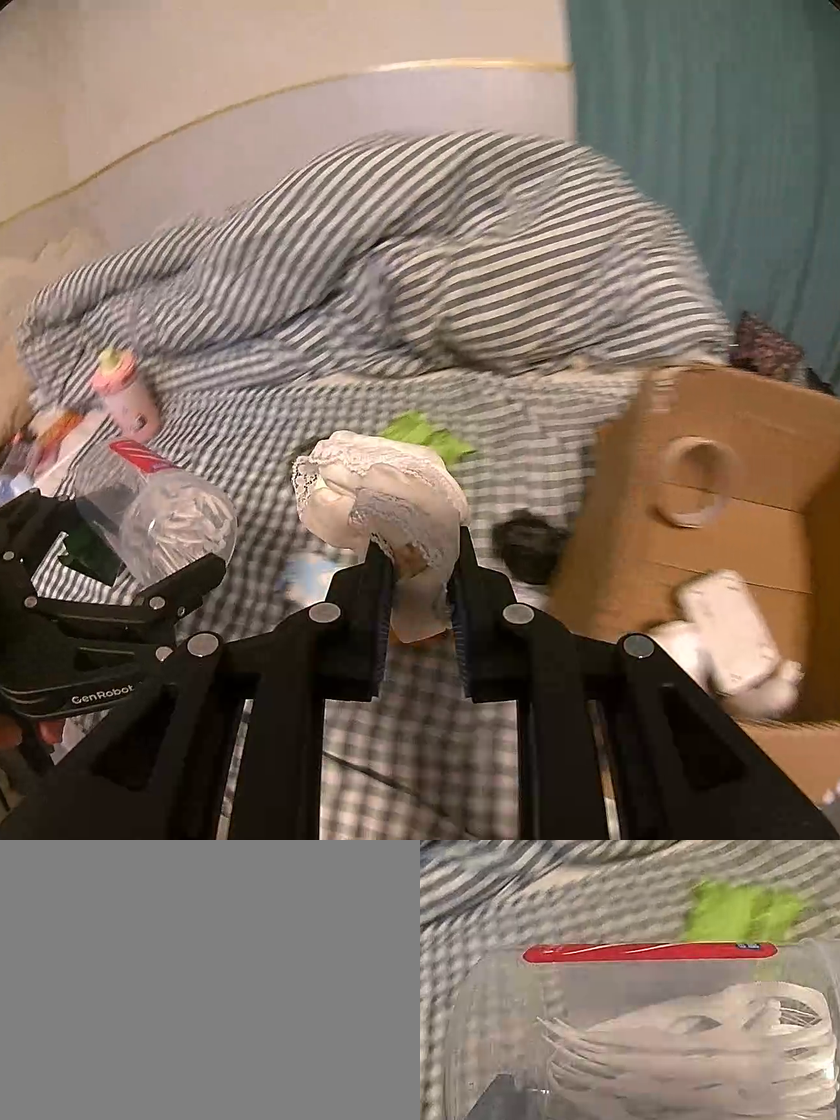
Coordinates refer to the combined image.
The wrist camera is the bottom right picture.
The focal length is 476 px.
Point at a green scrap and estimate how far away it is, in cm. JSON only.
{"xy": [743, 912], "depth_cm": 38.0}
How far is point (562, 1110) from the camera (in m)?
0.072
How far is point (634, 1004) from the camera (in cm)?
7.9
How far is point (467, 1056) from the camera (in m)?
0.074
